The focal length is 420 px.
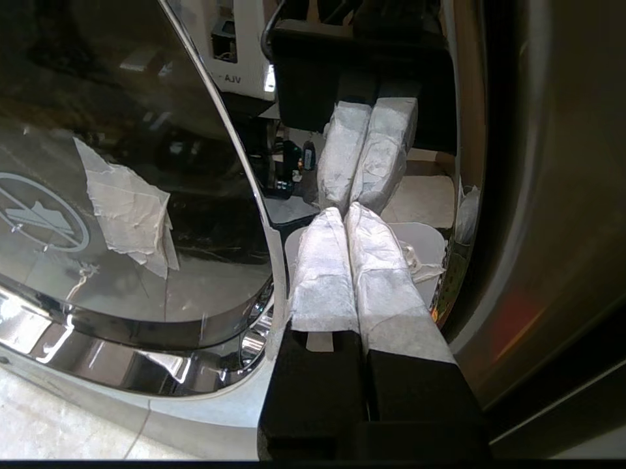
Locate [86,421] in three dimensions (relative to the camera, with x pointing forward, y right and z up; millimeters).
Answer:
(665, -359, -298)

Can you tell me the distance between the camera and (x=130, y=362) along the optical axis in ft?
1.223

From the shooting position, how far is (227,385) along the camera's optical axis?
0.976ft

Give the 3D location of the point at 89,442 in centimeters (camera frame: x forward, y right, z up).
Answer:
(64.0, -34.2, -31.9)

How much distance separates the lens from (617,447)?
18.1cm

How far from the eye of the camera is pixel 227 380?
0.984ft

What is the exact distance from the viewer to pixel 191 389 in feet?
1.052

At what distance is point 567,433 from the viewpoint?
8.08 inches

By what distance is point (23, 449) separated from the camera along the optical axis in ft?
2.045

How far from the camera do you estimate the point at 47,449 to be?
624 mm

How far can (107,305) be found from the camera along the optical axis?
1.297 feet

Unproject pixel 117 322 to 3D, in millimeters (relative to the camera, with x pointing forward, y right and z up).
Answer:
(396, -184, -84)
